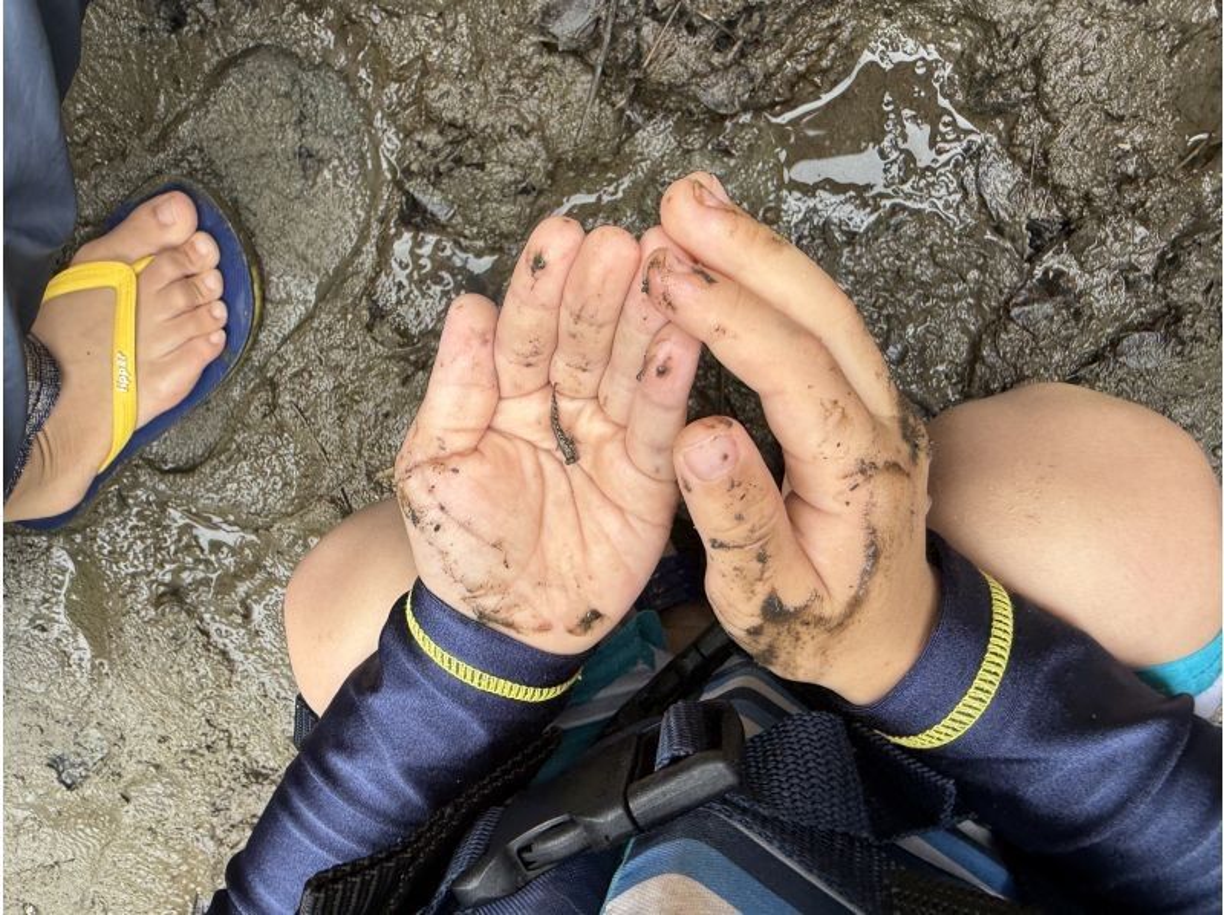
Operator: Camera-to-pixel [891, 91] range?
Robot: 617 millimetres
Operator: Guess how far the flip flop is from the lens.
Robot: 710 millimetres
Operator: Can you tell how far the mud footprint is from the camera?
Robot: 665 millimetres
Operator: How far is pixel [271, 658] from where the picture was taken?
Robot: 725 millimetres
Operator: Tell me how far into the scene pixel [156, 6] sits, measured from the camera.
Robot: 649 millimetres
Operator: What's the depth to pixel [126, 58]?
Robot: 654 millimetres
